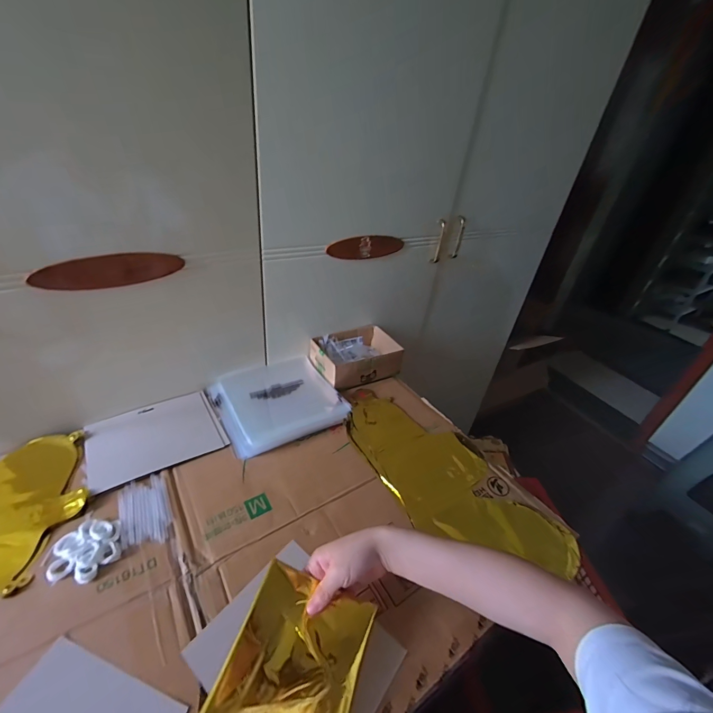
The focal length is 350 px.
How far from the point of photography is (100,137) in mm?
572

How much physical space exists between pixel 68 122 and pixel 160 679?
0.770m

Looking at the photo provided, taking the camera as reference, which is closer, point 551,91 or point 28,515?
point 28,515

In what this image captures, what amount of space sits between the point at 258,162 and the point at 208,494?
1.736ft

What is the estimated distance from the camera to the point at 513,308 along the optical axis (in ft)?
3.952

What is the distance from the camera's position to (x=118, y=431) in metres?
0.616

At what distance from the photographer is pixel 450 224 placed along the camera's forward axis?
0.838 m

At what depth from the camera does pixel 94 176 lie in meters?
0.592

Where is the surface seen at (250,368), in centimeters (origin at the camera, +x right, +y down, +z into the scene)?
(-22.9, 2.7, 75.7)

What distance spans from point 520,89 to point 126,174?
1.078 meters

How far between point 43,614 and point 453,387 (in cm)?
124.2

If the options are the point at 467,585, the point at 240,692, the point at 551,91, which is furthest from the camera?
the point at 551,91

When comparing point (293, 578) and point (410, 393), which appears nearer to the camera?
point (293, 578)

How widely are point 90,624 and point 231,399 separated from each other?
1.230 ft

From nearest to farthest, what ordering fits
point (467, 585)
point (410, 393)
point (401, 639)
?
1. point (467, 585)
2. point (401, 639)
3. point (410, 393)

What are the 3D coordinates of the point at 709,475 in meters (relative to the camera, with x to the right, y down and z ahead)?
(1.754, 0.593, 1.742)

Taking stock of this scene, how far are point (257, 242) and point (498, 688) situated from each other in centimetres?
97.4

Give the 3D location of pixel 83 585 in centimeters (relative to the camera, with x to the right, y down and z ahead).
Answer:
(-32.8, 27.6, 42.2)

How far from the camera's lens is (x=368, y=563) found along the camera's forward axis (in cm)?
40.2

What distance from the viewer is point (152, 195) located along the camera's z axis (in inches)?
24.52

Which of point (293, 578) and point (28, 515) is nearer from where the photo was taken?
point (293, 578)

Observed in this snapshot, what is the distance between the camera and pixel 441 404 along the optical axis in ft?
4.682

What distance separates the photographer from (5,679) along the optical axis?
0.349m
